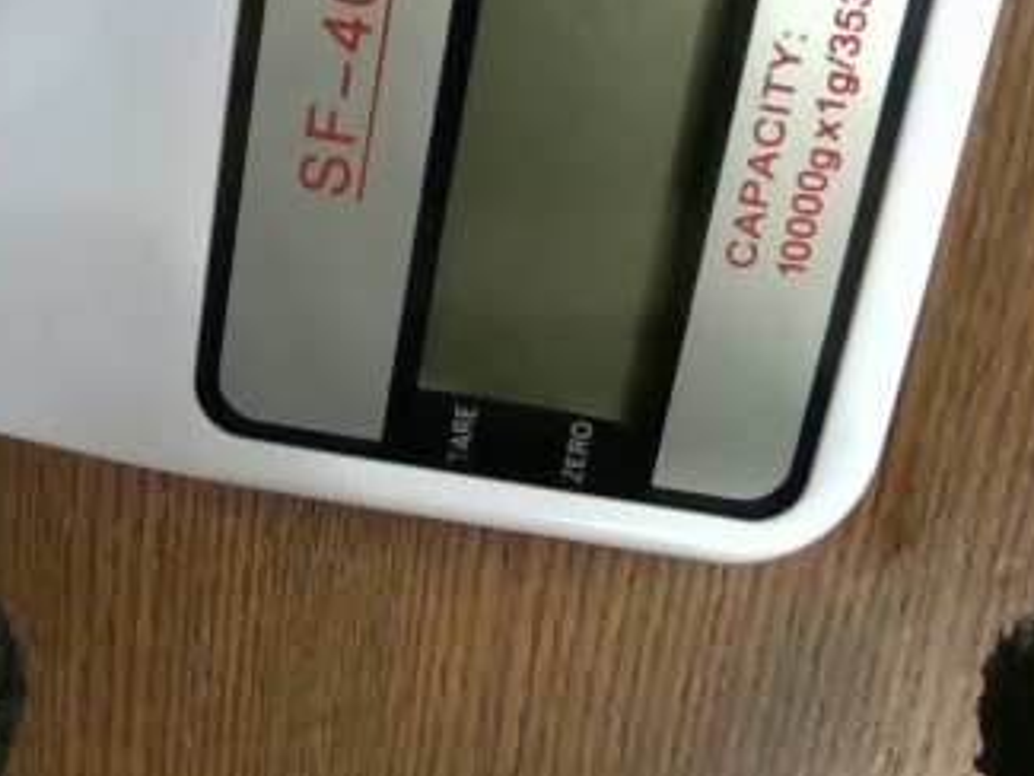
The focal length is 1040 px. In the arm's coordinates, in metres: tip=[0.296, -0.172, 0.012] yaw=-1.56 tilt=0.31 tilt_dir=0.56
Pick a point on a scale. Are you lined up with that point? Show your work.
Scale: pixel (297, 112)
Going straight down, the gripper lands at: (544, 568)
Offset right in the picture ≈ -0.018 m
Offset up in the picture ≈ 0.050 m
Picture right, in the arm's axes = (cos(yaw), sin(yaw)) = (cos(-1.56), sin(-1.56)) = (0.011, -1.000)
Picture up, in the arm's axes = (-sin(yaw), cos(yaw)) = (1.000, 0.011)
Move = offset right × picture right + offset up × picture up = -0.018 × (0.011, -1.000) + 0.050 × (1.000, 0.011) = (0.050, 0.019) m
New position = tip + move = (0.296, -0.172) + (0.050, 0.019) = (0.346, -0.153) m
Length of the move = √(0.050² + 0.019²) = 0.053 m
Lined up (within 0.02 m)? 0.053 ≥ 0.02, so no
